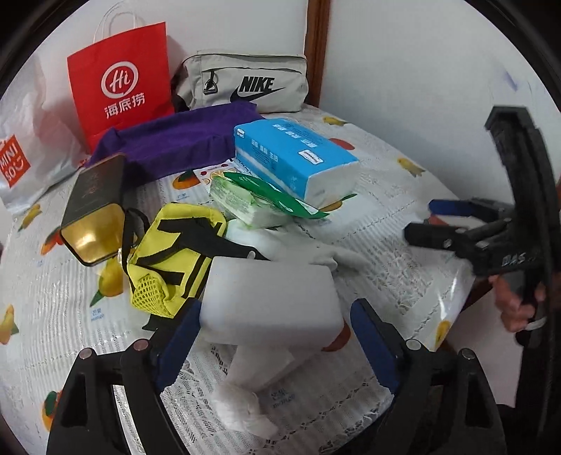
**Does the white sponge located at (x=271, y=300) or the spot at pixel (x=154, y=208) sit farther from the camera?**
spot at pixel (x=154, y=208)

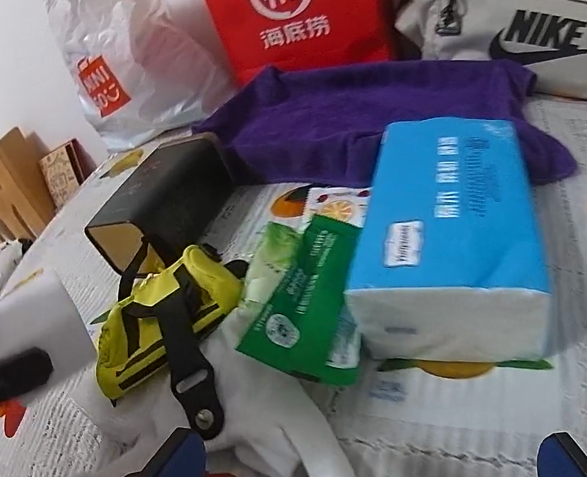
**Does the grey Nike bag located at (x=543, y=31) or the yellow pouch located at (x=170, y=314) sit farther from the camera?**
grey Nike bag

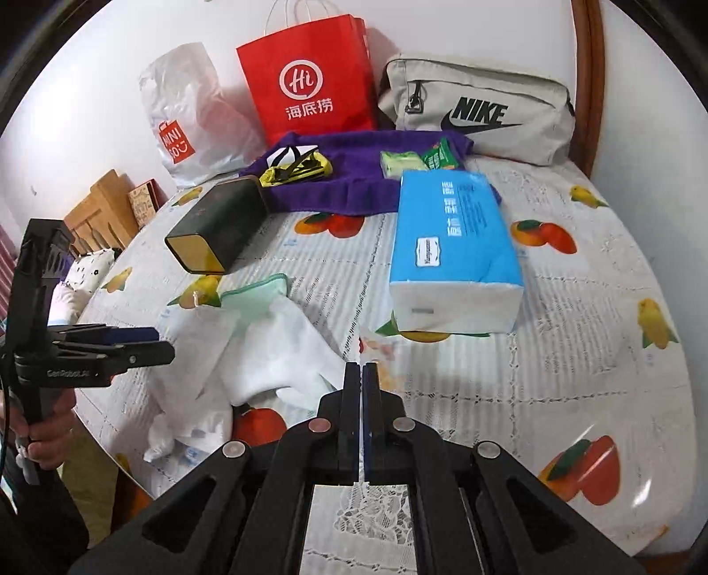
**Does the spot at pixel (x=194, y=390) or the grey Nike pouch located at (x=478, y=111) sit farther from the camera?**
grey Nike pouch located at (x=478, y=111)

